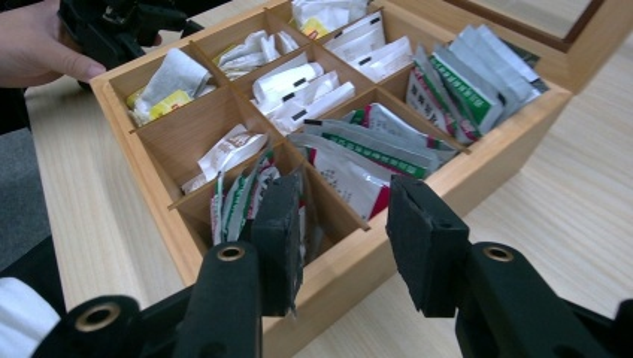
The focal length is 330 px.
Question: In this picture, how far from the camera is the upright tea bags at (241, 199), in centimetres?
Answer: Roughly 15.5 centimetres.

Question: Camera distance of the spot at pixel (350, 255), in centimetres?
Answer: 14.2 centimetres from the camera.

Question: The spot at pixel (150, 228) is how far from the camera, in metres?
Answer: The camera is 0.246 metres from the spot at pixel (150, 228).

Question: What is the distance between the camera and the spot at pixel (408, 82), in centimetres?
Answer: Somewhere near 21.9 centimetres.

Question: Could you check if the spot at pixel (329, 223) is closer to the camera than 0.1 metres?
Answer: No

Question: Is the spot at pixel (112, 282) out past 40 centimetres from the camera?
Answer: No

